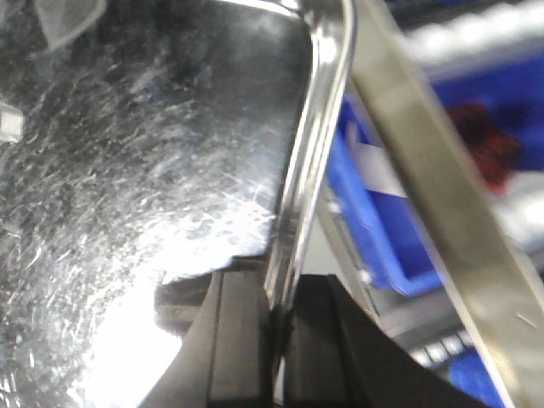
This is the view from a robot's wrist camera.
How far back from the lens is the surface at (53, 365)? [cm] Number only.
14.6

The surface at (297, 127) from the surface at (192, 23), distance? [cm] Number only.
5.6

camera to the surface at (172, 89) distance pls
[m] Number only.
0.157

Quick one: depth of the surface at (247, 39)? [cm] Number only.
15.7

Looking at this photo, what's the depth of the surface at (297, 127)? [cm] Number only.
15.2

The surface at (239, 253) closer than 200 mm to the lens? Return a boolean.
true

